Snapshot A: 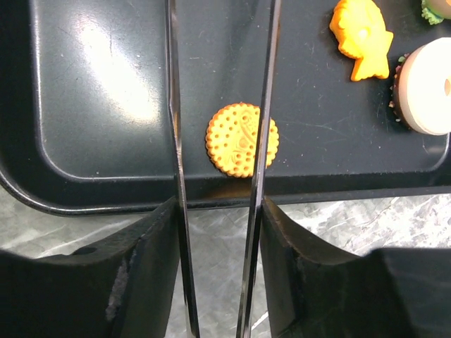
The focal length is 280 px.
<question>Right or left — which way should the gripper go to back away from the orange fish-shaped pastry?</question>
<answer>left</answer>
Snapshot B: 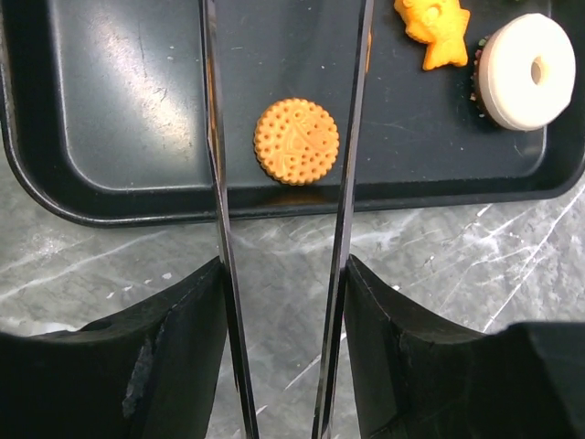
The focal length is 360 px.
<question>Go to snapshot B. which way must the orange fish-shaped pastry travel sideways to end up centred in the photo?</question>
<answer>left</answer>
